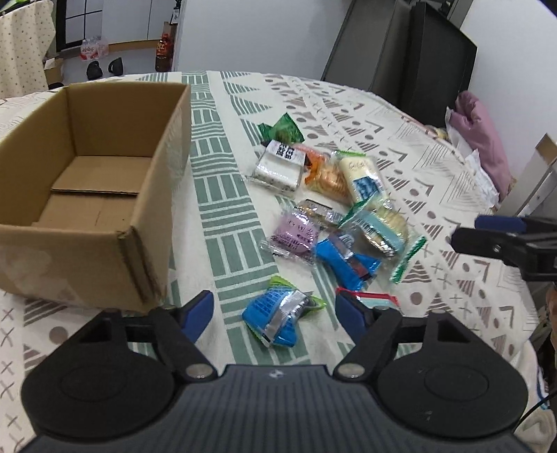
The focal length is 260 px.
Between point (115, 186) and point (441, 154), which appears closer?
point (115, 186)

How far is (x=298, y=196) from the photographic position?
0.959 feet

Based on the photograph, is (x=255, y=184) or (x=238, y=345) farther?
(x=255, y=184)

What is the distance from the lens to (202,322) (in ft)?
0.39

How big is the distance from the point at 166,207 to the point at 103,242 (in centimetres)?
7.3

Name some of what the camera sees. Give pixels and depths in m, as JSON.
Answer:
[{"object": "green pkt", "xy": [282, 129], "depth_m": 0.330}, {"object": "blue pkt", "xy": [346, 267], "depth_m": 0.221}, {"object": "orange pkt", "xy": [324, 174], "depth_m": 0.299}]

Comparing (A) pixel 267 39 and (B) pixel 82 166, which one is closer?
(B) pixel 82 166

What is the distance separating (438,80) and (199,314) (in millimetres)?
846

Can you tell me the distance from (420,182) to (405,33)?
0.51 meters

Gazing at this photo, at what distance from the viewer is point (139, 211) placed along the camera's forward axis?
104 mm

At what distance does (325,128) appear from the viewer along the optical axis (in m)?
0.42

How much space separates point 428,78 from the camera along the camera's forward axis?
0.55 m

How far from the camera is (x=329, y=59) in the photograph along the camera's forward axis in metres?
1.38

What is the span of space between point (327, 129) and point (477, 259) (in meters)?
0.33

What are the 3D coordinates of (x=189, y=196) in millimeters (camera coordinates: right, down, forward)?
(-87, -36, 254)

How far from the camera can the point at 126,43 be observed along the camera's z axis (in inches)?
64.85

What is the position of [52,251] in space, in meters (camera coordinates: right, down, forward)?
(-0.105, 0.009, 0.088)

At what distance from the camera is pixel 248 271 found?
0.699 feet
